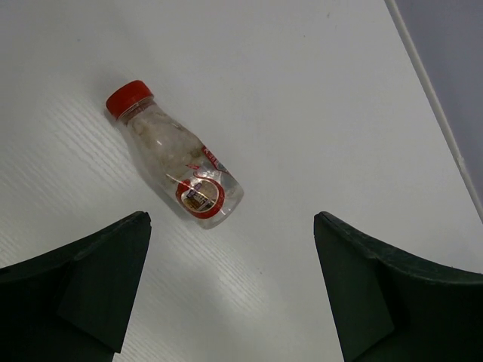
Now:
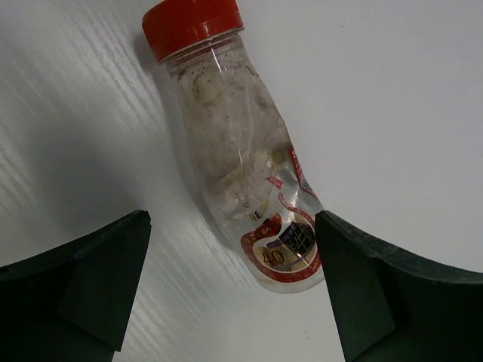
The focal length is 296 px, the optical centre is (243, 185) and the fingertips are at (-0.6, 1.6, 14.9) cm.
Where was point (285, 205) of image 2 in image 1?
[197, 176]
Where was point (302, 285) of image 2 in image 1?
[215, 217]
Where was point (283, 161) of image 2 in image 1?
[199, 155]
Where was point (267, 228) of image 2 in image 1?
[182, 186]
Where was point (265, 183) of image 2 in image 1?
[184, 167]
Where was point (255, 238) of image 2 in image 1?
[180, 194]
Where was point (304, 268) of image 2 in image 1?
[213, 206]
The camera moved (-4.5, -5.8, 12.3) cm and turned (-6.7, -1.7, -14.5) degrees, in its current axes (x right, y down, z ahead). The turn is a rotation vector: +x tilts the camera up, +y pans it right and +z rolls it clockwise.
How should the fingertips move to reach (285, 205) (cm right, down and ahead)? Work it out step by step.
Match in image 1: (197, 176)
Lens distortion: small
With the camera's turn undone = (197, 176) rotated by (6.7, 1.7, 14.5) degrees = (213, 131)
Disparity in y = 131 - 205 = -74 px
Pixels from centre = 131 - 185 = -54 px
Depth = (focal length * move down - pixels from centre * move ahead) / disparity = (296 * (-5.8) - (-54) * 12.3) / (-74) = (-1716.8 - (-664.2)) / (-74) = -1052.6 / (-74) = 14.2 cm
Right of the camera = (x - centre x) * depth / focal length = (285 - 243) * 14.2 / 296 = 2.0 cm
Down from the camera = (y - centre y) * depth / focal length = (205 - 185) * 14.2 / 296 = 1.0 cm
Offset = (right, down, depth) - fingertips = (2.0, 1.0, 14.2) - (-0.6, 1.6, 14.9) = (2.6, -0.6, -0.7) cm
If I closed now, would that point be between the fingertips? maybe
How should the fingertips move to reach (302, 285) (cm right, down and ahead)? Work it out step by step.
Match in image 1: (215, 217)
Lens distortion: small
With the camera's turn undone = (215, 217) rotated by (6.7, 1.7, 14.5) degrees = (221, 176)
Disparity in y = 176 - 285 = -109 px
Pixels from centre = 176 - 185 = -9 px
Depth = (focal length * move down - pixels from centre * move ahead) / disparity = (296 * (-5.8) - (-9) * 12.3) / (-109) = (-1716.8 - (-110.7)) / (-109) = -1606.1 / (-109) = 14.7 cm
Right of the camera = (x - centre x) * depth / focal length = (302 - 243) * 14.7 / 296 = 2.9 cm
Down from the camera = (y - centre y) * depth / focal length = (285 - 185) * 14.7 / 296 = 5.0 cm
Offset = (right, down, depth) - fingertips = (2.9, 5.0, 14.7) - (-0.6, 1.6, 14.9) = (3.5, 3.4, -0.2) cm
If I closed now, would that point be between the fingertips? no
